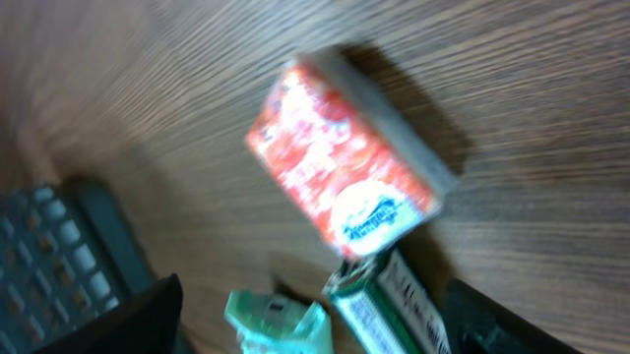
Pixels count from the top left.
Looking down from my wrist, is the green packet at <283, 327> off to my left?
a: Yes
b: No
a
Along the direction of approach, how far does the green packet at <283, 327> lie ahead of the tips?
a: 31 mm
b: 63 mm
b
